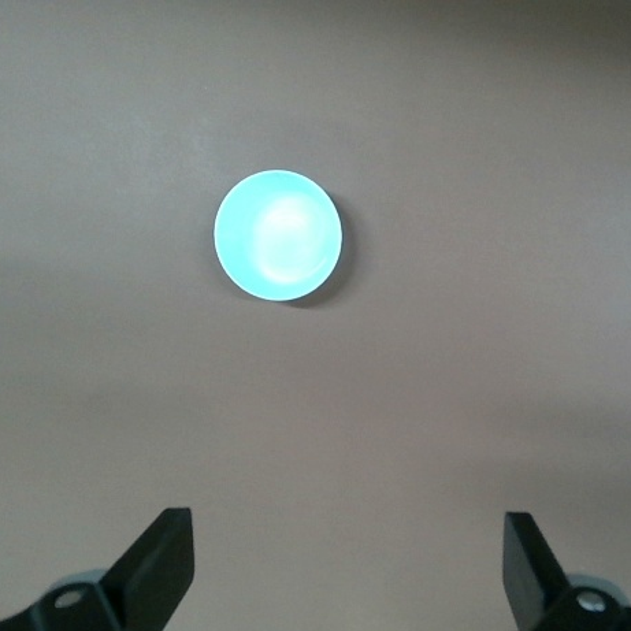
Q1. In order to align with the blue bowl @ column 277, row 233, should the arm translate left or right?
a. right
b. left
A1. b. left

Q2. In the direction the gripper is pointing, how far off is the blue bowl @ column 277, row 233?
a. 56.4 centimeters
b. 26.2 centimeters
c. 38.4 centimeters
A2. c. 38.4 centimeters

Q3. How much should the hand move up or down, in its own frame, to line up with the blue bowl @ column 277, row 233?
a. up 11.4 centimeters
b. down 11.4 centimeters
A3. a. up 11.4 centimeters

